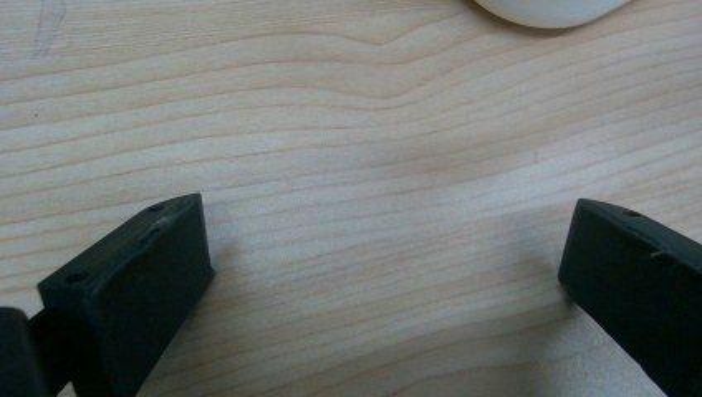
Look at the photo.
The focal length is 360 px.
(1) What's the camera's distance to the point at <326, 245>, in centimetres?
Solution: About 10.4cm from the camera.
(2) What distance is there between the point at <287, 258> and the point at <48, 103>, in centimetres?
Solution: About 9.8cm apart.
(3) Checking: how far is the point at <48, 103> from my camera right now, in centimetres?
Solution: 11.9cm, roughly.
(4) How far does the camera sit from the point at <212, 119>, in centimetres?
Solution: I'd estimate 11.5cm.
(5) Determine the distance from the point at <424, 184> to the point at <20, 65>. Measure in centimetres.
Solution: That's roughly 14.4cm.
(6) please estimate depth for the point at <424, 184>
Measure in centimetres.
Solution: Maybe 10.6cm.
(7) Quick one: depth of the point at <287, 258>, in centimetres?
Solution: It's about 10.2cm away.
